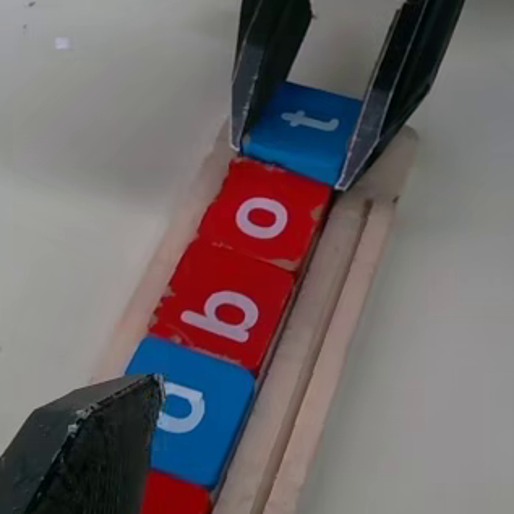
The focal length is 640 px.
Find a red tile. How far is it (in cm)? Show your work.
Location: (224, 302)
Edges: (171, 283), (280, 326)
Span in the image = √((280 − 171)² + (326 − 283)²) = 117 px
Actual span ≈ 3.1 cm
Depth = focal length × actual span / span in the image = 640 × 3.1 / 117 = 17.0 cm
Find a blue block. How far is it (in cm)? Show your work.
Location: (300, 135)
Edges: (263, 115), (348, 143)
Span in the image = √((348 − 263)² + (143 − 115)²) = 89 px
Actual span ≈ 2.7 cm
Depth = focal length × actual span / span in the image = 640 × 2.7 / 89 = 19.4 cm
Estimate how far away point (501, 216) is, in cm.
20.1
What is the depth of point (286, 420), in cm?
16.3
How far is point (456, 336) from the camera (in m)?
0.183
